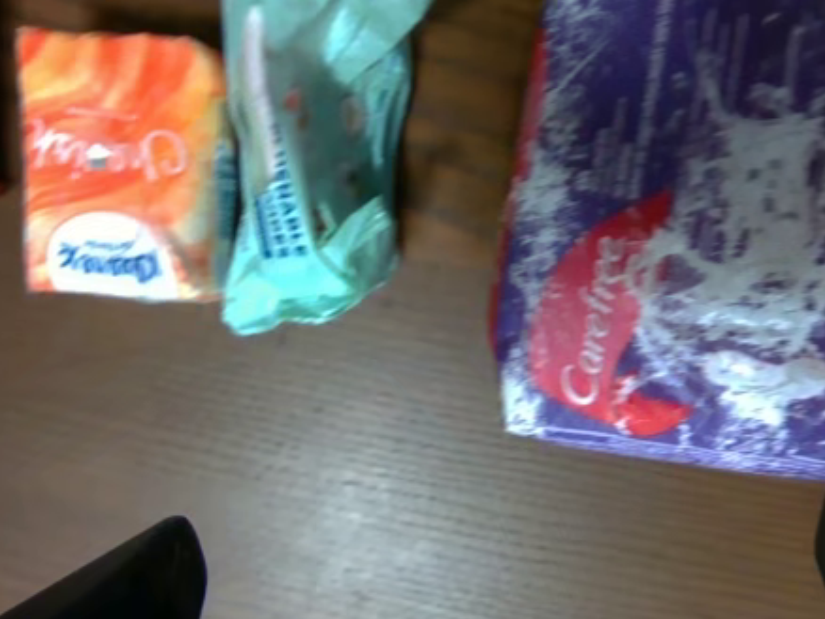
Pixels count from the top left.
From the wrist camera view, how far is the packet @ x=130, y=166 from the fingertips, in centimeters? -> 14.5 centimeters
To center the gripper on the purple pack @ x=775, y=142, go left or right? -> right
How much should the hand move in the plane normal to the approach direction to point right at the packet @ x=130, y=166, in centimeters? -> left by 9.9 centimeters, up by 4.4 centimeters
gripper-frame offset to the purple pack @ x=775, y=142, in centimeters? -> right by 6.3 centimeters, up by 5.4 centimeters, forward by 6.9 centimeters
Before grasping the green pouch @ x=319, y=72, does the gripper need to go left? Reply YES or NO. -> YES
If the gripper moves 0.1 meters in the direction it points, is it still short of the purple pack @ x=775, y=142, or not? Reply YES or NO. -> NO
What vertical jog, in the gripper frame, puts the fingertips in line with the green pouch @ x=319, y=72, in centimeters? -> up by 6.7 centimeters
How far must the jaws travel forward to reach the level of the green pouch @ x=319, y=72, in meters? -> 0.102 meters
